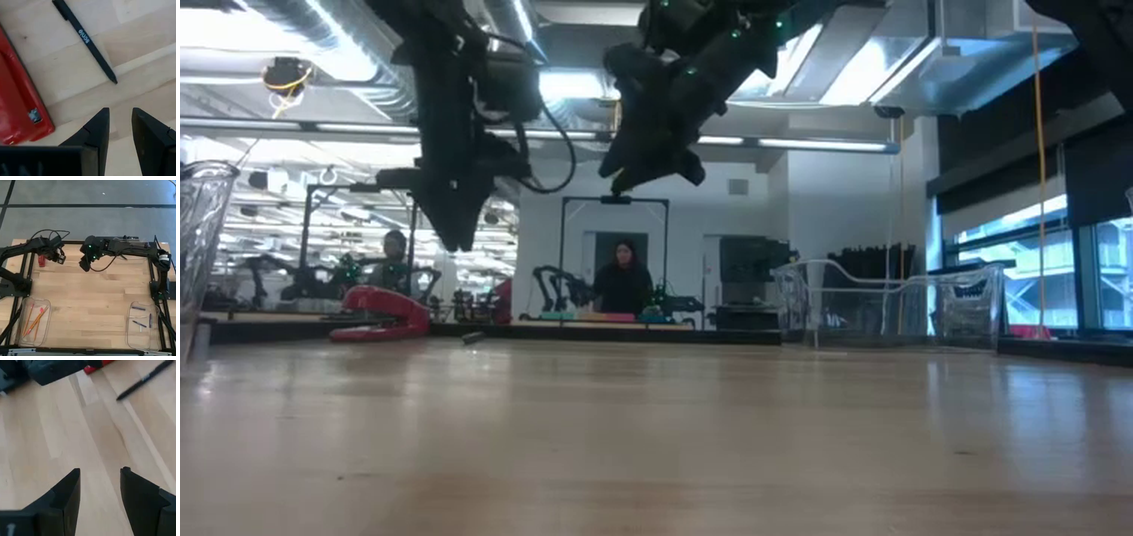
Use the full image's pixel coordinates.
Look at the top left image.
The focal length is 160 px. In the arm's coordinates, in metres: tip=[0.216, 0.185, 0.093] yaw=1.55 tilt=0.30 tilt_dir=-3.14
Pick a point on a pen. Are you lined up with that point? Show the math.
Pen: pixel (84, 40)
Where the gripper would land: (115, 99)
Offset right in the image ≈ -0.039 m
Offset up in the image ≈ 0.076 m
Image right, in the arm's axes = (cos(yaw), sin(yaw)) = (cos(1.55), sin(1.55)) = (0.021, 1.000)
Image up, in the arm's axes = (-sin(yaw), cos(yaw)) = (-1.000, 0.021)
Move = offset right · image right + offset up · image up = -0.039 · (0.021, 1.000) + 0.076 · (-1.000, 0.021) = (-0.077, -0.037) m
Target = tip + move = (0.216, 0.185) + (-0.077, -0.037) = (0.139, 0.148) m
Distance to move = √((-0.077)² + (-0.037)²) = 0.085 m
Lined up (within 0.02 m)? 0.085 ≥ 0.02, so no
